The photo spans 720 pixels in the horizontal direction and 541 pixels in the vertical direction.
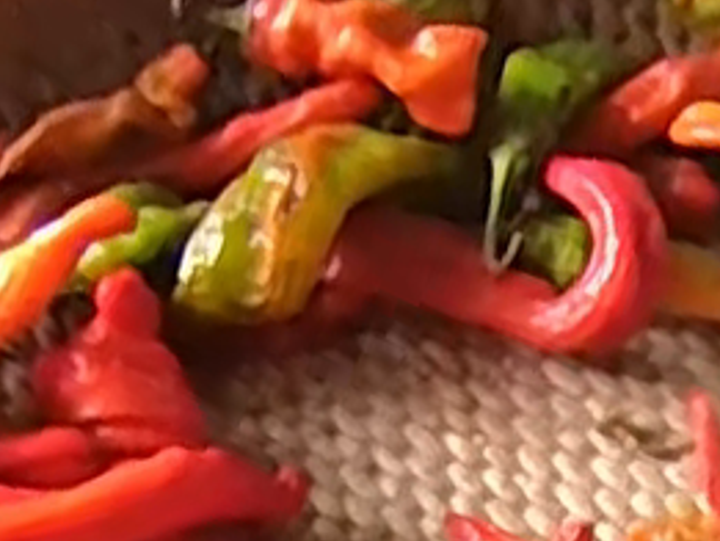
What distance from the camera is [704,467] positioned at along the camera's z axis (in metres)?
0.461

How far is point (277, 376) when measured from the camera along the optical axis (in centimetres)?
49.3

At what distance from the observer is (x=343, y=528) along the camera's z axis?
0.457 metres

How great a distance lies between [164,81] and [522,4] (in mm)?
149

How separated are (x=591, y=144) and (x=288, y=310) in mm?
126

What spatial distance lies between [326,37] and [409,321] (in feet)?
0.285

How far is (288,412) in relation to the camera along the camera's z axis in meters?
0.485

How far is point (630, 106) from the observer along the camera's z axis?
54.0 cm

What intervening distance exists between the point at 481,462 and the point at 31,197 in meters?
0.145

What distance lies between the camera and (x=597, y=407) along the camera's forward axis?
0.486 m

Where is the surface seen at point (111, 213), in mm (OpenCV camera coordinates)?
(-62, -14, 431)

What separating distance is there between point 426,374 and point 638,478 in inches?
2.78

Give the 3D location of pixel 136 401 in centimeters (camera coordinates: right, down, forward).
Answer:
(-5.9, 3.5, 44.8)

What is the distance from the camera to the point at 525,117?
0.508 metres

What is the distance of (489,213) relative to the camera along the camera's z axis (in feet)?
1.624

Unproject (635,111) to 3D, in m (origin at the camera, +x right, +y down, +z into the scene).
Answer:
(0.087, -0.050, 0.540)

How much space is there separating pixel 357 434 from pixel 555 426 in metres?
0.057

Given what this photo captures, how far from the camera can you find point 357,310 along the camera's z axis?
1.646ft
